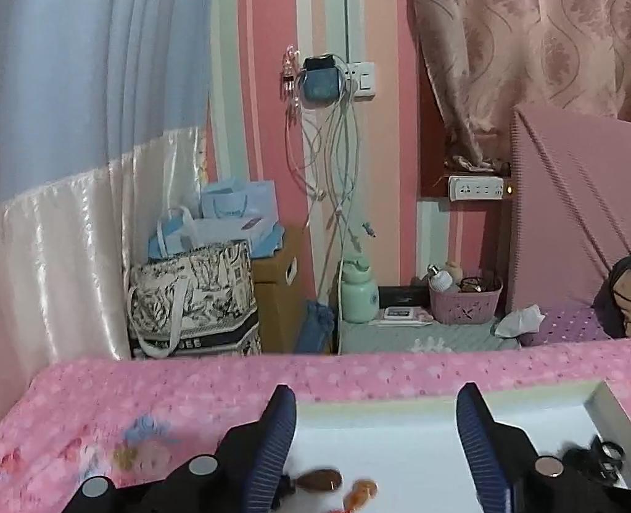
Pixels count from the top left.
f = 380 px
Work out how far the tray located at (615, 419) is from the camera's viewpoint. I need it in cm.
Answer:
24.4 cm.
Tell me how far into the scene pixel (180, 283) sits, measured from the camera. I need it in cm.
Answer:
63.2 cm.
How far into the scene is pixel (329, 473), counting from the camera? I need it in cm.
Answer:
27.0 cm.
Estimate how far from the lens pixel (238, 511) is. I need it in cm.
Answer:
6.5 cm.
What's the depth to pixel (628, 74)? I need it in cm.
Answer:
70.9 cm.
